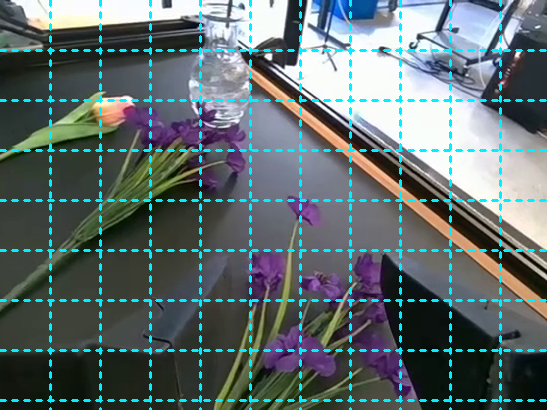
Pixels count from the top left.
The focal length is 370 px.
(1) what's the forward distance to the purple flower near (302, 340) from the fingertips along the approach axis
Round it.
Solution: Estimated 9 cm.
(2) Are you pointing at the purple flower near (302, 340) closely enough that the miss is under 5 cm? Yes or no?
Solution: no
